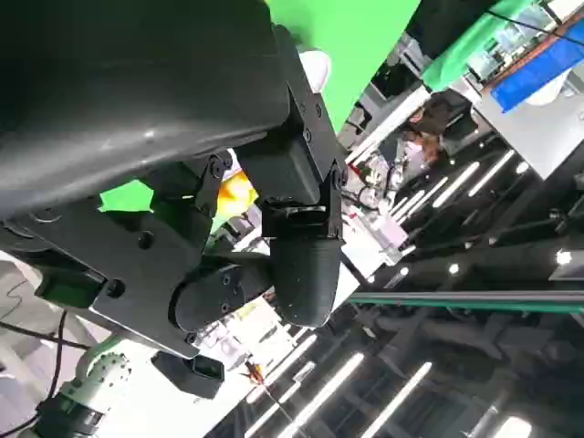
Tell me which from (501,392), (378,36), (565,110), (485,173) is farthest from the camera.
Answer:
(485,173)

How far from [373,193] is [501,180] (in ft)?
10.86

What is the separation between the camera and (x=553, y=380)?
2701mm

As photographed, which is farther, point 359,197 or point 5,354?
point 359,197

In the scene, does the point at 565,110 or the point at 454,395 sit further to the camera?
the point at 454,395

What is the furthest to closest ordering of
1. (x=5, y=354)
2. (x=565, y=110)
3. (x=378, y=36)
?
(x=5, y=354) → (x=565, y=110) → (x=378, y=36)

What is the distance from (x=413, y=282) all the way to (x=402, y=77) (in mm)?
3356

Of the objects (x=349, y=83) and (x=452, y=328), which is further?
(x=452, y=328)

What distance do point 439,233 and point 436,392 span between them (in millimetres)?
2850

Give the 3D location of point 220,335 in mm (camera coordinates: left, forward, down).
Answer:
(521, 2443, 785)

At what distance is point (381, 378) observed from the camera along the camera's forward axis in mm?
4224

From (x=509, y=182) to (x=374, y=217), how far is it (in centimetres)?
342.6

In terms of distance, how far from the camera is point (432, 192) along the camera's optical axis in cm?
570.9

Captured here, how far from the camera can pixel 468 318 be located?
12.733 ft

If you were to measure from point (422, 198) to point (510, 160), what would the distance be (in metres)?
1.33

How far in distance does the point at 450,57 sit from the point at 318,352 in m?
5.35

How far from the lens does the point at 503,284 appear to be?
3.99 meters

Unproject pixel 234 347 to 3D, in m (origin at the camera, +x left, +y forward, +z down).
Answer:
(0.422, 2.447, 0.868)

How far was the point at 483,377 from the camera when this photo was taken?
3189mm

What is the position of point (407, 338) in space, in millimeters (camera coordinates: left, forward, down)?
(-1360, 4414, 1467)

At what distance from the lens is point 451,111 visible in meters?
3.07

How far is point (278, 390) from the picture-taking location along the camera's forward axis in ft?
17.24

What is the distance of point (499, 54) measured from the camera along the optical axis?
0.86 metres
